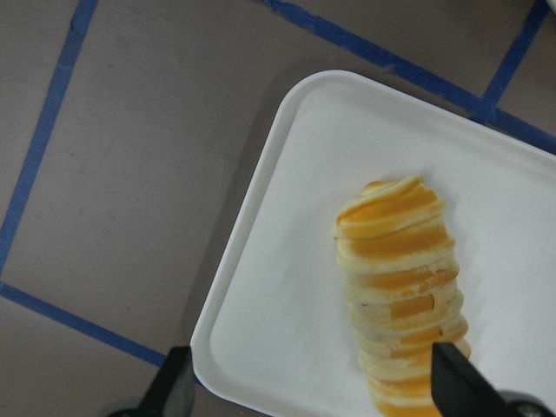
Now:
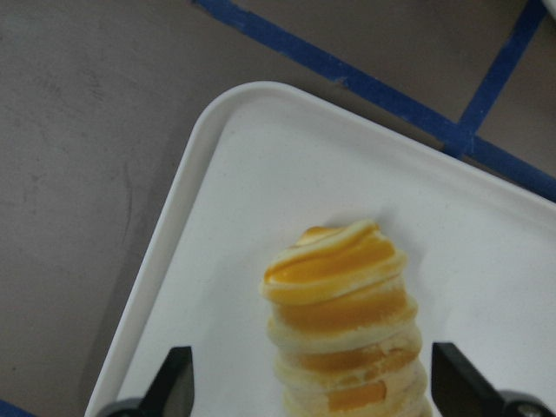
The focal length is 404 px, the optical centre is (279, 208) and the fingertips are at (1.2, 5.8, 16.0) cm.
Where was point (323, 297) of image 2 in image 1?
[386, 230]
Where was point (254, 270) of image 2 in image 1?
[323, 220]
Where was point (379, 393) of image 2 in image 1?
[429, 304]
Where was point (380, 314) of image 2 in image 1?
[429, 243]
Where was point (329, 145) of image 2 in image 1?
[382, 118]
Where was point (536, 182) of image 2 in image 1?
[544, 142]
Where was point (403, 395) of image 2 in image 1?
[447, 306]
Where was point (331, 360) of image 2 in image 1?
[392, 278]
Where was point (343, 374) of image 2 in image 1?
[402, 289]
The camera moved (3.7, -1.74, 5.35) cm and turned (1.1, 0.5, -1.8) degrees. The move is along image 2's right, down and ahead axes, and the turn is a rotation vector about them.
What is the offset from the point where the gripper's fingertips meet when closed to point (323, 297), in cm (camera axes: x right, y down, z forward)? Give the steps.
Match in image 1: (386, 230)
Lens distortion: small
Corrected for the turn = (386, 230) rotated by (-1.1, -0.5, 1.8) degrees = (382, 241)
Shift in x = 382 − 323 = 59 px
Pixels from centre = 382 − 279 = 103 px
Depth = (focal length × move right − pixels from centre × move ahead) ÷ shift = (404 × 3.7 − 103 × 5.35) ÷ 59 = (1494.8 − 551.05) ÷ 59 = 943.75 ÷ 59 = 16.0 cm
Right of the camera = (x − centre x) × depth ÷ focal length = (323 − 279) × 16.0 ÷ 404 = 1.7 cm
Down from the camera = (y − centre y) × depth ÷ focal length = (297 − 208) × 16.0 ÷ 404 = 3.5 cm
From the fingertips = (right, down, depth) − fingertips = (1.7, 3.5, 16.0) − (1.2, 5.8, 16.0) = (0.5, -2.3, 0.0) cm
Would the fingertips close on that exact spot? no
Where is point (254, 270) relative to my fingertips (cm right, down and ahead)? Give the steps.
Match in image 1: (323, 220)
Lens distortion: small
Corrected for the turn = (323, 220) rotated by (-1.1, -0.5, 1.8) degrees = (319, 229)
Shift in x = 319 − 254 = 65 px
Pixels from centre = 319 − 279 = 40 px
Depth = (focal length × move right − pixels from centre × move ahead) ÷ shift = (404 × 3.7 − 40 × 5.35) ÷ 65 = (1494.8 − 214) ÷ 65 = 1280.8 ÷ 65 = 19.7 cm
Right of the camera = (x − centre x) × depth ÷ focal length = (254 − 279) × 19.7 ÷ 404 = -1.2 cm
Down from the camera = (y − centre y) × depth ÷ focal length = (270 − 208) × 19.7 ÷ 404 = 3.0 cm
From the fingertips = (right, down, depth) − fingertips = (-1.2, 3.0, 19.7) − (1.2, 5.8, 16.0) = (-2.4, -2.8, 3.7) cm
Would the fingertips close on that exact spot? no
